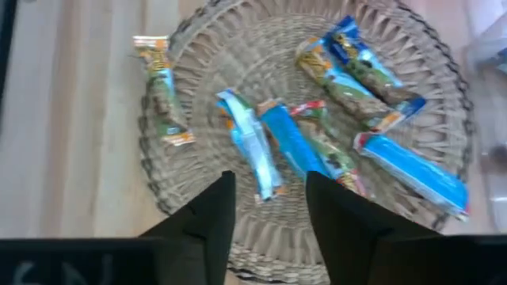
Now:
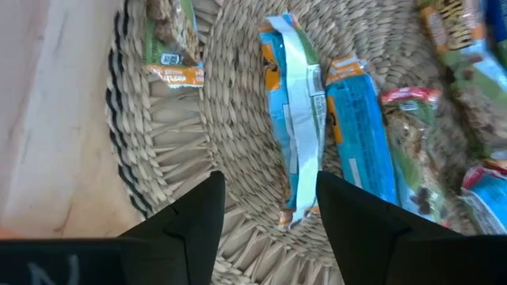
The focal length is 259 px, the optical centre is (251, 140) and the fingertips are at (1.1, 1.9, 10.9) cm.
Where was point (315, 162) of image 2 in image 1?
[265, 159]
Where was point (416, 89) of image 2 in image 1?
[310, 103]
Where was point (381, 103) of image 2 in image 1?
[291, 116]
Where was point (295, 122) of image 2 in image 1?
[249, 142]
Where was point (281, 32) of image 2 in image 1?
[225, 99]
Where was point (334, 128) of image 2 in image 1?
[271, 138]
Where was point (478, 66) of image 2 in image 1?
[335, 81]
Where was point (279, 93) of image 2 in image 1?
[235, 130]
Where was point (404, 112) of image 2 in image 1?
[305, 116]
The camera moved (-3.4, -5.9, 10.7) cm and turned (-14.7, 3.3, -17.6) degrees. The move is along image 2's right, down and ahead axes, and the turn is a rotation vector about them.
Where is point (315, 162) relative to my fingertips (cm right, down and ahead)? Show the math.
In image 1: (265, 159)
Lens distortion: small
Corrected for the turn = (265, 159) rotated by (14.7, -3.3, 17.6) degrees = (254, 94)
Shift in y = 94 - 162 = -68 px
Pixels from centre = 94 - 140 = -46 px
Depth = (focal length × move down - pixels from centre × move ahead) / shift = (259 × (-5.9) - (-46) × 10.7) / (-68) = (-1528.1 - (-492.2)) / (-68) = -1035.9 / (-68) = 15.2 cm
Right of the camera = (x - centre x) × depth / focal length = (315 - 251) × 15.2 / 259 = 3.8 cm
Down from the camera = (y - centre y) × depth / focal length = (162 - 140) × 15.2 / 259 = 1.3 cm
Offset = (right, down, depth) - fingertips = (3.8, 1.3, 15.2) - (1.1, 1.9, 10.9) = (2.7, -0.6, 4.3) cm
If I closed now, would that point be between the fingertips? no
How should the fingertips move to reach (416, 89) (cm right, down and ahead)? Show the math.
In image 1: (310, 103)
Lens distortion: small
Corrected for the turn = (310, 103) rotated by (14.7, -3.3, 17.6) degrees = (317, 52)
Shift in x = 317 - 416 = -99 px
Pixels from centre = 317 - 251 = 66 px
Depth = (focal length × move right - pixels from centre × move ahead) / shift = (259 × (-3.4) - 66 × 10.7) / (-99) = (-880.6 - 706.2) / (-99) = -1586.8 / (-99) = 16.0 cm
Right of the camera = (x - centre x) × depth / focal length = (416 - 251) × 16.0 / 259 = 10.2 cm
Down from the camera = (y - centre y) × depth / focal length = (89 - 140) × 16.0 / 259 = -3.2 cm
Offset = (right, down, depth) - fingertips = (10.2, -3.2, 16.0) - (1.1, 1.9, 10.9) = (9.1, -5.1, 5.1) cm
If I closed now, would that point be between the fingertips? no
